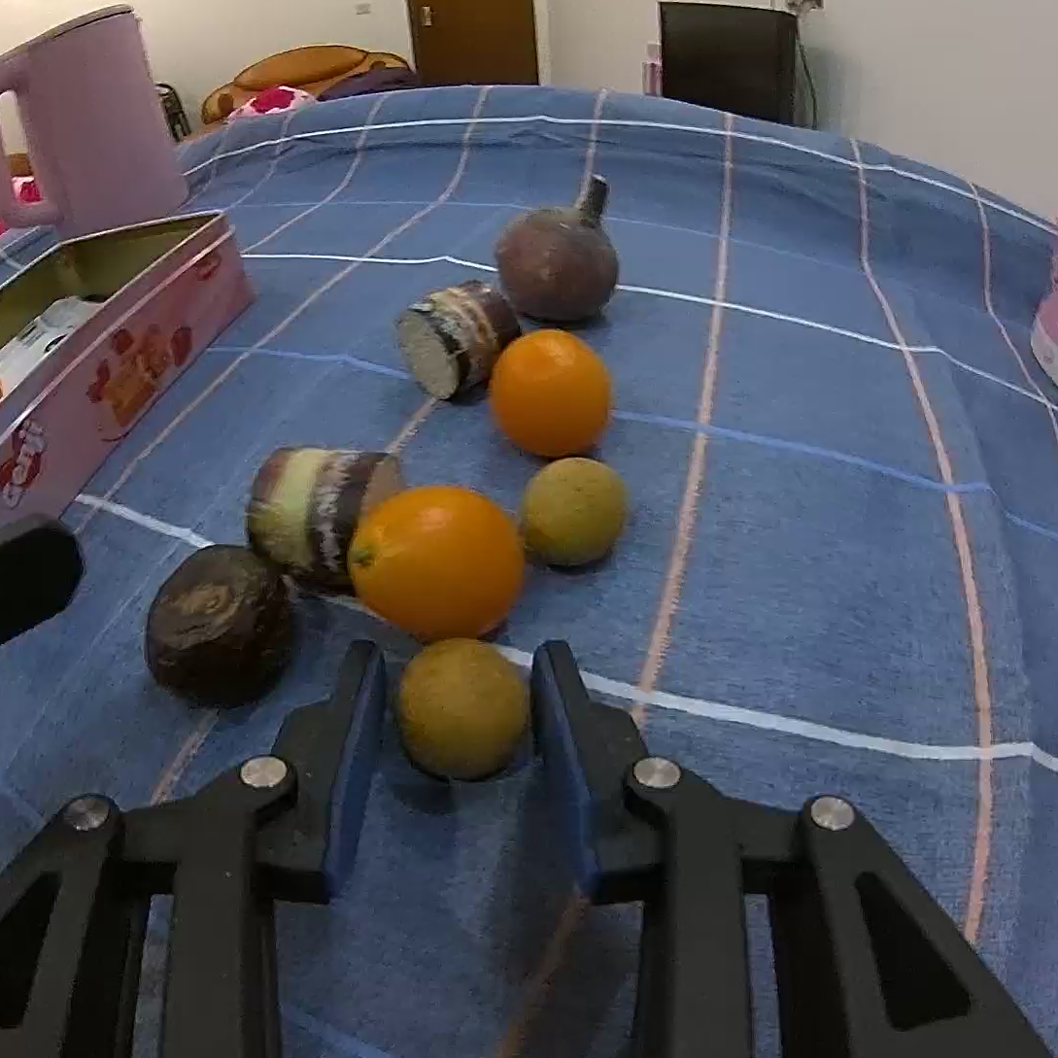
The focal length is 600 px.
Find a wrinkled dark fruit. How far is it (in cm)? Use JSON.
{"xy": [218, 625], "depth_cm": 11.7}
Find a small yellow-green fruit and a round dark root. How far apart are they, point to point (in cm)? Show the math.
Small yellow-green fruit: at (462, 707), depth ≈ 10.0 cm
Round dark root: at (555, 263), depth ≈ 20.2 cm
Offset across the image ≈ 12.8 cm
Depth offset = 20.2 - 10.0 = 10.2 cm
Distance = sqrt(offset across the image^2 + depth offset^2) = sqrt(12.8^2 + 10.2^2) = 16.4 cm
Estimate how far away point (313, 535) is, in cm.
13.0
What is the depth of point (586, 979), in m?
0.080
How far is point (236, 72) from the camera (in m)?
3.155
